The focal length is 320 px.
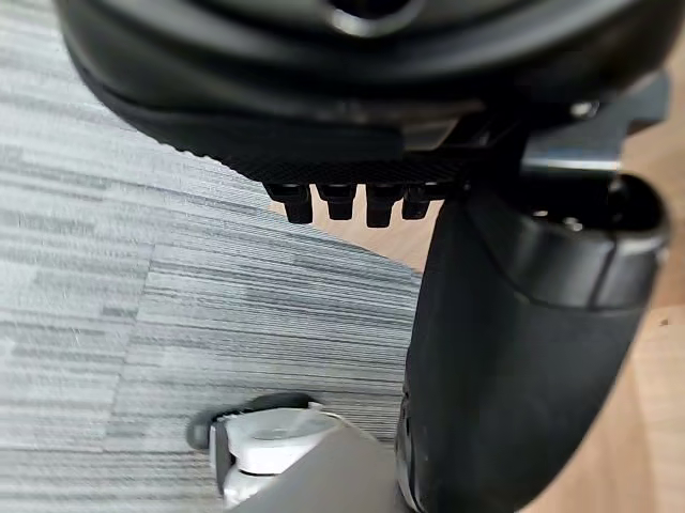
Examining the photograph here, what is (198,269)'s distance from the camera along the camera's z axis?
0.54 meters

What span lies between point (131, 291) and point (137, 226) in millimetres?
107

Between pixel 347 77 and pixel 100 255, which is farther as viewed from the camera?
pixel 100 255

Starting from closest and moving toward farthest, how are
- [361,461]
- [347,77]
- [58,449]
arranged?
[347,77]
[361,461]
[58,449]

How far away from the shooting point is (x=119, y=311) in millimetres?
483

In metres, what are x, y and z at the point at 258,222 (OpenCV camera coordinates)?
(-0.181, -0.090, 0.590)

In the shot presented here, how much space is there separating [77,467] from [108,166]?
1.485 feet

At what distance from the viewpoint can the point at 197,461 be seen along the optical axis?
0.47m

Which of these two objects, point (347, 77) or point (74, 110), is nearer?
point (347, 77)

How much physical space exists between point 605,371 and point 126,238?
0.62 m

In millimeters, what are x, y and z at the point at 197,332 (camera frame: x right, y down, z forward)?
(-256, 100, 515)

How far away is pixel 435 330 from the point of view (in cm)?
5.7

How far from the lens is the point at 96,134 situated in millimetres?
533

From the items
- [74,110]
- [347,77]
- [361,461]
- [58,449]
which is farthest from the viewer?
[74,110]

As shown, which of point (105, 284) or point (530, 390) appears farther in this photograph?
point (105, 284)

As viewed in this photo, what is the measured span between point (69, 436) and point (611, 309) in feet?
2.02

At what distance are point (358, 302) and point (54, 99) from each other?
623 mm

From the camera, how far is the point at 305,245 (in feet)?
2.00

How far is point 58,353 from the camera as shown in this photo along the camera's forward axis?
1.463 ft

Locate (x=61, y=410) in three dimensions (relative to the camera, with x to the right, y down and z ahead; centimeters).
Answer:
(-40.5, 19.3, 43.3)

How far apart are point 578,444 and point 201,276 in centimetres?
56.9

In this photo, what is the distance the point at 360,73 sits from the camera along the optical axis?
0.04 metres

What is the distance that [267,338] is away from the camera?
0.55 metres
